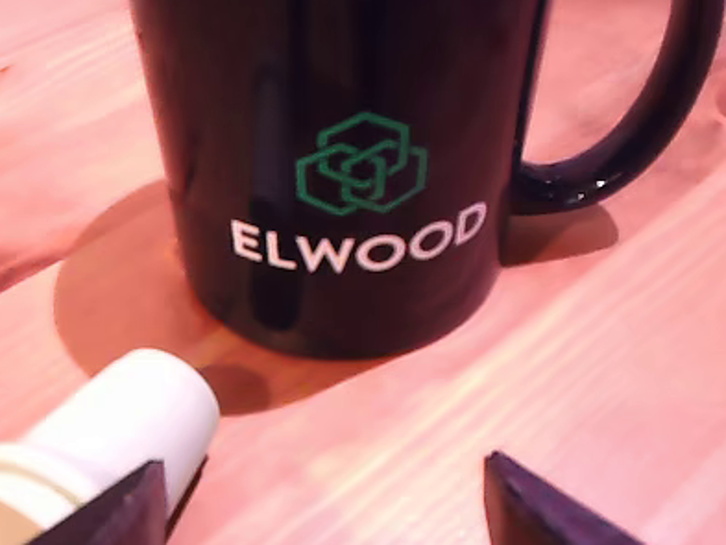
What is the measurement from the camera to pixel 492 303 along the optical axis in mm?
202

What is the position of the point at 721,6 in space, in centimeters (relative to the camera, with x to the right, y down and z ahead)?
(7.4, -5.5, 18.4)

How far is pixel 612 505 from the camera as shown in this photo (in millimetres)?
166

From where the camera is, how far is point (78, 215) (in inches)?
8.73

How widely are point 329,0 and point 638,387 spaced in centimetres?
10.8

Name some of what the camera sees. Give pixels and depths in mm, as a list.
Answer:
- coffee cup (348,87): 139 mm
- pale coffee capsule (91,453): 120 mm

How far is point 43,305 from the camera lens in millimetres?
198

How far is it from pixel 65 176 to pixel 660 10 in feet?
0.67

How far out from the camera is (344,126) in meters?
0.14

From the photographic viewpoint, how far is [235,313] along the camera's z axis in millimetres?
188

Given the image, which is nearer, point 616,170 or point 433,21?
point 433,21

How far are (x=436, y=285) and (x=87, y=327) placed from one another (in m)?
0.08

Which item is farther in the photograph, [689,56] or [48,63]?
[48,63]

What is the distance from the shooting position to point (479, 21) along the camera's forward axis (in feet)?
0.46

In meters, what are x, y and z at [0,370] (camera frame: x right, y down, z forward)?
(-0.082, 0.022, 0.184)

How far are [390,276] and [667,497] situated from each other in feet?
0.22

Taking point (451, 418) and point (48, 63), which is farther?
point (48, 63)

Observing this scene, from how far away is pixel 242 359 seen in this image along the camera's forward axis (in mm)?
189
